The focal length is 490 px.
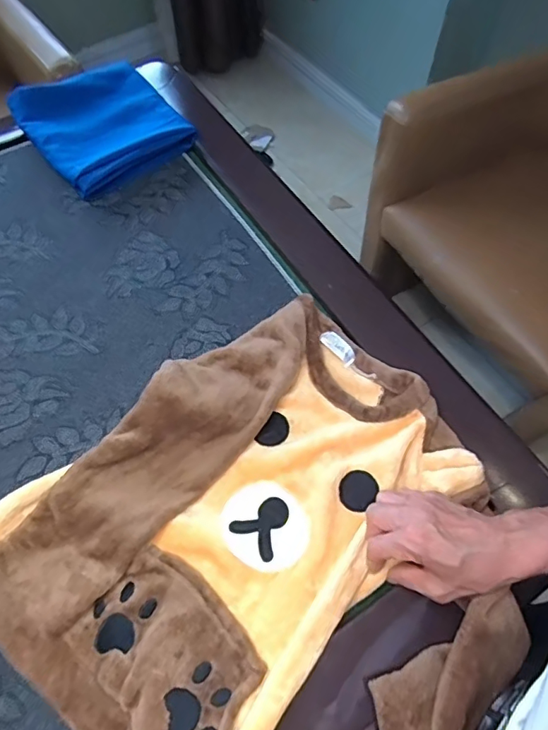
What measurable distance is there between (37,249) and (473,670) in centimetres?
65.8

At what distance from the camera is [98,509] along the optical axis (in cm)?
46.7

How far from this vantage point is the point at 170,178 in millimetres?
695

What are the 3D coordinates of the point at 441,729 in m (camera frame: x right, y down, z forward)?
(0.131, 0.286, 0.388)

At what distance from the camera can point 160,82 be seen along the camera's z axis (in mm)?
773

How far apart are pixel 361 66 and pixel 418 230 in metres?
0.817

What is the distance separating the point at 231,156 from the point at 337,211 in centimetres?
98.6

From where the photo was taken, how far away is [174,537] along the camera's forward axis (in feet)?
1.545

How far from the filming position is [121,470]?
49.0cm

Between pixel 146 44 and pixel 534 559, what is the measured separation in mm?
1931

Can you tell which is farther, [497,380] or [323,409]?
[497,380]

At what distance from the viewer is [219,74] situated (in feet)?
5.794

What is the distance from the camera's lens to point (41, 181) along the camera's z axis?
0.691m

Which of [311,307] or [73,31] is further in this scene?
[73,31]

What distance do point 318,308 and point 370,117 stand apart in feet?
4.707

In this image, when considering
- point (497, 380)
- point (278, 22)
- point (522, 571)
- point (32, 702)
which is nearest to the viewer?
point (522, 571)

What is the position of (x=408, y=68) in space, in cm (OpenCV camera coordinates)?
(40.1, -88.3, 145.2)

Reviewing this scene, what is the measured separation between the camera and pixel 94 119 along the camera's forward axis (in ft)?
2.247

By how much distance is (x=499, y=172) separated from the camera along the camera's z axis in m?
1.174

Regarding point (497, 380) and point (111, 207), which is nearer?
point (111, 207)

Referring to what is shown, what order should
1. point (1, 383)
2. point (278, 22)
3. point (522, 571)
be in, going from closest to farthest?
point (522, 571)
point (1, 383)
point (278, 22)

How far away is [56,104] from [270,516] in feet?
2.039

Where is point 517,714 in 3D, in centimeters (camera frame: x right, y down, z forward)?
(16.7, 23.9, 33.8)
